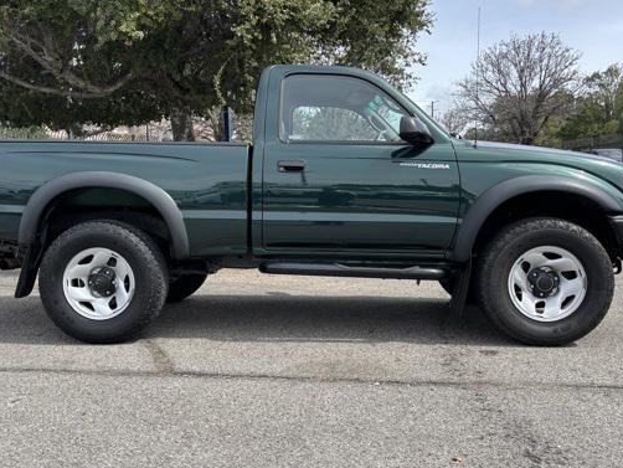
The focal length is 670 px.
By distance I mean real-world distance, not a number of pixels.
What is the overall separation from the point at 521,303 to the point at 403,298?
2107mm

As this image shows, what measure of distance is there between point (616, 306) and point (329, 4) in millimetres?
6015

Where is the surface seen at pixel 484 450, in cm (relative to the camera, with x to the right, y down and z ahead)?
(84, 104, 325)

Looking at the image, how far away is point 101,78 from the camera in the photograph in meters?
11.7

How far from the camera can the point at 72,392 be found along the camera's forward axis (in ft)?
13.0

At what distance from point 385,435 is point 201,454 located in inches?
36.6

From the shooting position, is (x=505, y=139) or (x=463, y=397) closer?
(x=463, y=397)

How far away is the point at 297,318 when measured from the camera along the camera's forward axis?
6017 millimetres

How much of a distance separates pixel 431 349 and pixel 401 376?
2.47 feet

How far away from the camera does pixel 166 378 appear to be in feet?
14.0

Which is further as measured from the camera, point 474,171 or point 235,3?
point 235,3

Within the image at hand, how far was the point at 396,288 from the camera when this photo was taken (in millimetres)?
7715

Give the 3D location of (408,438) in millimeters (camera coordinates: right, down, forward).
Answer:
(487, 1024, 3345)

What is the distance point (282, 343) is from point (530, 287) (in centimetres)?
193

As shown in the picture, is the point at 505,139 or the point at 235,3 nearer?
the point at 235,3

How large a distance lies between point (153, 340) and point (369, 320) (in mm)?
1910

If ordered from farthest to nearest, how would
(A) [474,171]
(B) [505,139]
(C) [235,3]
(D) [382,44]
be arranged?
(B) [505,139] > (D) [382,44] > (C) [235,3] > (A) [474,171]

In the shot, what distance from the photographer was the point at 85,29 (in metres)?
11.0

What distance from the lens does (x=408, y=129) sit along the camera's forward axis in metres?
4.82

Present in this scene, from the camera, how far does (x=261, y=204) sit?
498 cm

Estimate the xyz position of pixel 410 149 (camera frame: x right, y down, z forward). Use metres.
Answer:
(0.73, -0.63, 4.99)

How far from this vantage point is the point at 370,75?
5193mm

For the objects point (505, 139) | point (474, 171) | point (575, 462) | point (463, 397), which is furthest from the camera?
point (505, 139)
